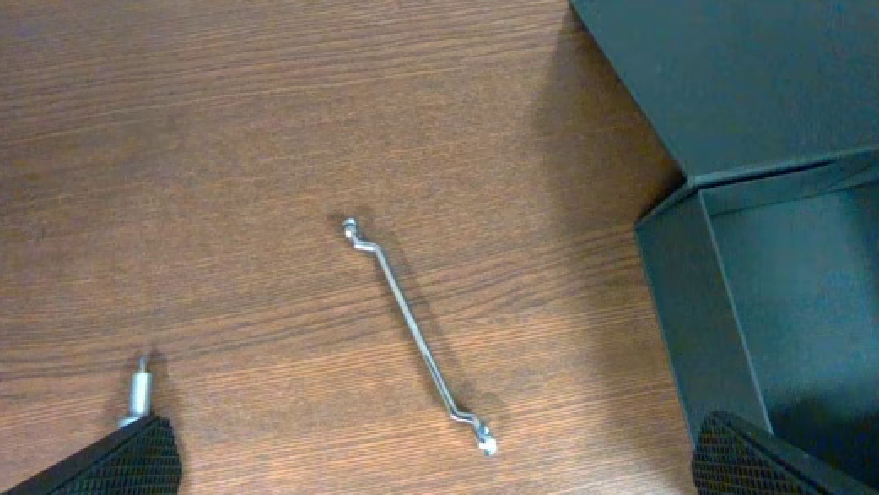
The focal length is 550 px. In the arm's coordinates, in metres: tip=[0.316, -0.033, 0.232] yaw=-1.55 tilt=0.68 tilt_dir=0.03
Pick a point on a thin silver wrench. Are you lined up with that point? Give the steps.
Thin silver wrench: at (485, 441)
Where the gripper would land if lowered straight down: (440, 396)
Offset right in the picture ≈ 0.025 m
Offset up in the picture ≈ -0.026 m
Picture right, in the arm's axes = (cos(yaw), sin(yaw)) = (cos(-1.55), sin(-1.55)) = (0.021, -1.000)
Picture up, in the arm's axes = (-sin(yaw), cos(yaw)) = (1.000, 0.021)
Move = offset right · picture right + offset up · picture up = 0.025 · (0.021, -1.000) + (-0.026) · (1.000, 0.021) = (-0.025, -0.026) m
Goal = tip + move = (0.316, -0.033) + (-0.025, -0.026) = (0.291, -0.059) m
Distance to move = √((-0.025)² + (-0.026)²) = 0.036 m
Lined up (within 0.02 m)? 0.036 ≥ 0.02, so no
